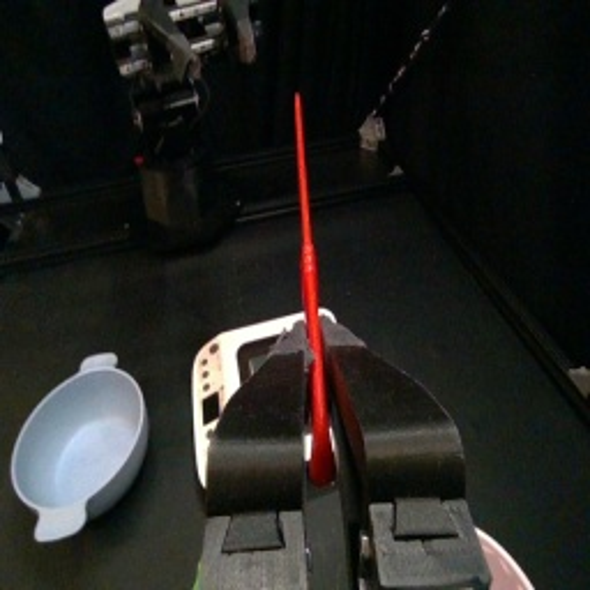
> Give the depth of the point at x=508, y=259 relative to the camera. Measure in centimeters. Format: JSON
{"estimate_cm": 52.2}
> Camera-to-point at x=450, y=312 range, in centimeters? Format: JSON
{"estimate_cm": 54.3}
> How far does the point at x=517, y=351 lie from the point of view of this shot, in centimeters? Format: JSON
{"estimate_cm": 48.6}
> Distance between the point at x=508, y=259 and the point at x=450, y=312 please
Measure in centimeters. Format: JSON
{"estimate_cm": 9.8}
